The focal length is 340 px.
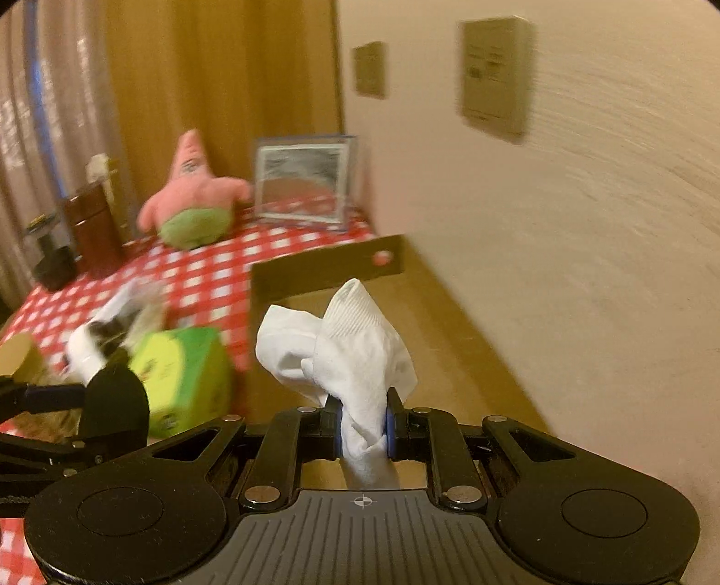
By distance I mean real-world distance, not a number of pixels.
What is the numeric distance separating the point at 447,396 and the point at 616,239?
0.769 ft

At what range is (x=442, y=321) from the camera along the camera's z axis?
1.289 feet

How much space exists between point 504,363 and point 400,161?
11.85 inches

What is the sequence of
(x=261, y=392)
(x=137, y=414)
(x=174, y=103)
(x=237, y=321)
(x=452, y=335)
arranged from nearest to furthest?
(x=137, y=414)
(x=261, y=392)
(x=452, y=335)
(x=237, y=321)
(x=174, y=103)

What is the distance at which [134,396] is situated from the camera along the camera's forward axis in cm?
17.2

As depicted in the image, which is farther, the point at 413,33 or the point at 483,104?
the point at 413,33

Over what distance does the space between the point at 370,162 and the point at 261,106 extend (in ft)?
0.979

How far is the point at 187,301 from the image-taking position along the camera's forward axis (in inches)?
19.57

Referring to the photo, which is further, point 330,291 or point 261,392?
point 330,291

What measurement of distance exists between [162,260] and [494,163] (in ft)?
2.062

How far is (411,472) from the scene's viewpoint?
0.262m

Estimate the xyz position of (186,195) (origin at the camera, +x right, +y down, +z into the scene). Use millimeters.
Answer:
(-327, -188, 577)

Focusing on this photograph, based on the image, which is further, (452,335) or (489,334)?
(452,335)

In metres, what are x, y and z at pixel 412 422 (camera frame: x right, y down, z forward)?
(0.017, 0.041, 0.102)

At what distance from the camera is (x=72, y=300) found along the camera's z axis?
53.5 centimetres

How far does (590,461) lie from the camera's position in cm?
6.2

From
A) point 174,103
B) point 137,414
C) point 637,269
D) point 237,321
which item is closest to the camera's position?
point 637,269

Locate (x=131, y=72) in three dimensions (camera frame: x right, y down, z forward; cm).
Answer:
(-49.0, -48.5, 50.7)

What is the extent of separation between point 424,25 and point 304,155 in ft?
1.216

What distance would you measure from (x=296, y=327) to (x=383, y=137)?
1.369 feet

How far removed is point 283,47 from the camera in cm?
58.5

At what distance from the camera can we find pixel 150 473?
58mm

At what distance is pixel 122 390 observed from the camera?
0.170 m
